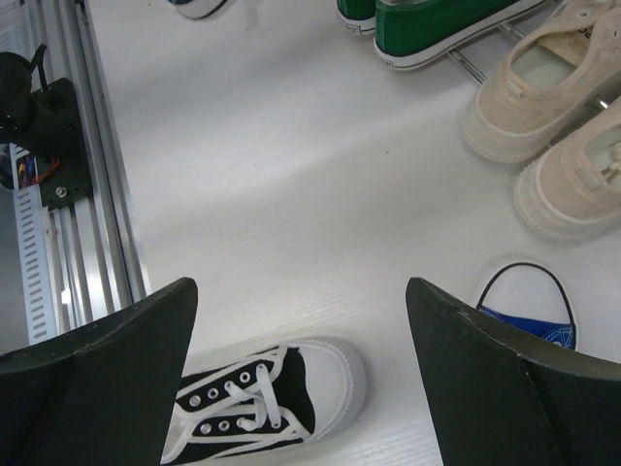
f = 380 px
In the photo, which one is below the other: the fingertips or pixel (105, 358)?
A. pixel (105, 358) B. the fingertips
A.
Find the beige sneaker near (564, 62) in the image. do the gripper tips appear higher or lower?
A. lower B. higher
A.
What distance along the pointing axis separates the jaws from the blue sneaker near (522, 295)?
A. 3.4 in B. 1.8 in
A.
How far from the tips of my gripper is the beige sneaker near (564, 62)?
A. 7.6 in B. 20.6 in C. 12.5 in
C.
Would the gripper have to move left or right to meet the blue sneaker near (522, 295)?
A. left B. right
B.
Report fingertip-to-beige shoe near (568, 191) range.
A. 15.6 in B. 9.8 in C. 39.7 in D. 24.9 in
B.
